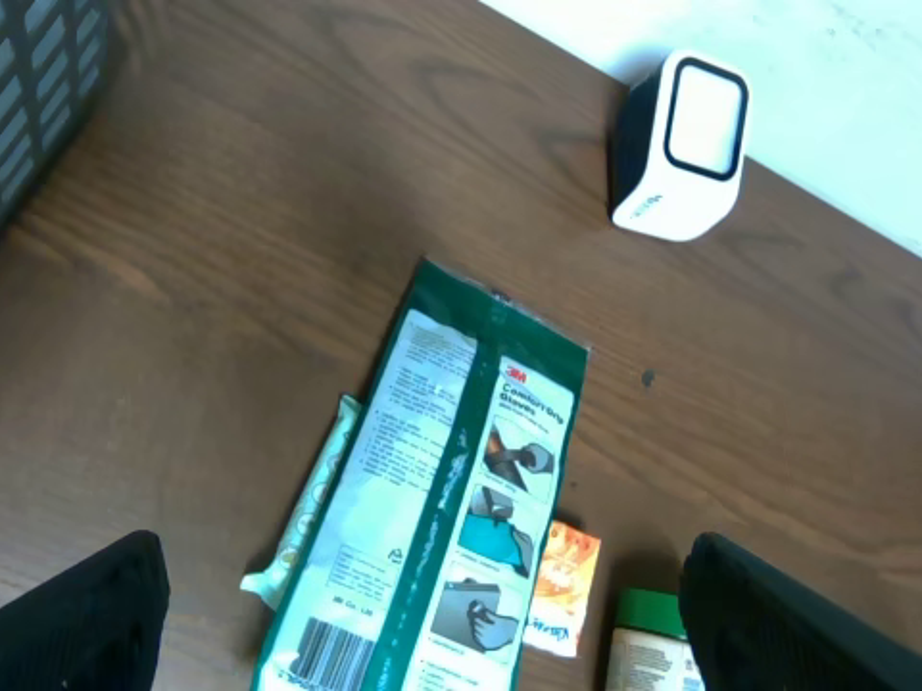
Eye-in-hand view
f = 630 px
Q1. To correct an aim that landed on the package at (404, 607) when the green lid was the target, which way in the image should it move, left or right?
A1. right

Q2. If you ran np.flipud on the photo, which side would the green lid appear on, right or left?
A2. right

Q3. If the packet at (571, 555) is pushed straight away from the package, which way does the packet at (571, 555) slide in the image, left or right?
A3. right

